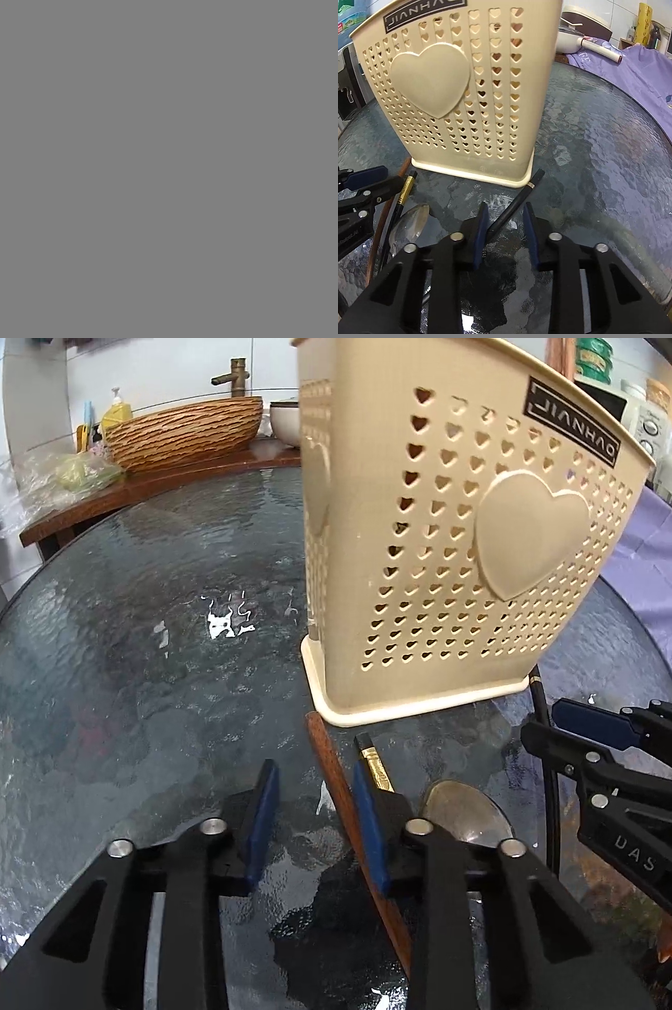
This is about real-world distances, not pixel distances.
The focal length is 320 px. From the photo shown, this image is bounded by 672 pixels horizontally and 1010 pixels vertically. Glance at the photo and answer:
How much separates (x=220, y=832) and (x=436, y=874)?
0.05 meters

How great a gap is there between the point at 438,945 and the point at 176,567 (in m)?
0.29

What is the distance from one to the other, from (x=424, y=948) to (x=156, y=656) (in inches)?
7.42

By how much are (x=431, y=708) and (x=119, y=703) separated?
16.6 centimetres

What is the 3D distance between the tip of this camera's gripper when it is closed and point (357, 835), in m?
0.03

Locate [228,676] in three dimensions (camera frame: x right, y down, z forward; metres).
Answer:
(-0.057, 0.001, 0.163)

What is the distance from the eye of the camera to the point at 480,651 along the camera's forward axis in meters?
0.13

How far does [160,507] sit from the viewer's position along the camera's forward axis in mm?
346

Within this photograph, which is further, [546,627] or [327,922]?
[546,627]

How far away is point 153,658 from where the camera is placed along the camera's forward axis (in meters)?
0.17

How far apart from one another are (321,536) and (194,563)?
195 mm

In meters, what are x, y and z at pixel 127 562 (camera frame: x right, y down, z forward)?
(-0.200, -0.110, 0.244)

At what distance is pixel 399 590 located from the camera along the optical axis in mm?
93

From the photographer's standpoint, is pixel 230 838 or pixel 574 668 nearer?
pixel 230 838

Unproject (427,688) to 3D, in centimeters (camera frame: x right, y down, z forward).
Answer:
(4.3, 0.7, 14.4)

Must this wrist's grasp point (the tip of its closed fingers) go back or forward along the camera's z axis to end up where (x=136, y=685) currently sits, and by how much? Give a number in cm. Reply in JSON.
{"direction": "forward", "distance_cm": 2.4}

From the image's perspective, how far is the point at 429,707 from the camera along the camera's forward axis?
0.15 m

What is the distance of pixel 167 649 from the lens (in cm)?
17.3

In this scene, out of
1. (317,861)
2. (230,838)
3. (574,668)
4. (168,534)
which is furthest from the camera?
(168,534)

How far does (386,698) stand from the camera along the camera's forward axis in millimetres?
142

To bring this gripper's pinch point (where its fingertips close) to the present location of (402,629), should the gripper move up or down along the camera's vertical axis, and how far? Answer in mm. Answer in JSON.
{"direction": "up", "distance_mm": 55}

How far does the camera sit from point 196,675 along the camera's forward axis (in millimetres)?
162

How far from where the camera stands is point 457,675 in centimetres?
14.1

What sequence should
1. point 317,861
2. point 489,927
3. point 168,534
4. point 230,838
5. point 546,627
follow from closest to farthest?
point 489,927, point 230,838, point 317,861, point 546,627, point 168,534

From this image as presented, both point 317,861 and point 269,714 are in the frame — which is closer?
point 317,861

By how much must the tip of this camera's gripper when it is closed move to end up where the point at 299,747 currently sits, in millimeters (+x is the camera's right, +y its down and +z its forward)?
(-9, -7, 11)

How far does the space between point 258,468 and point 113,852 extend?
60.0cm
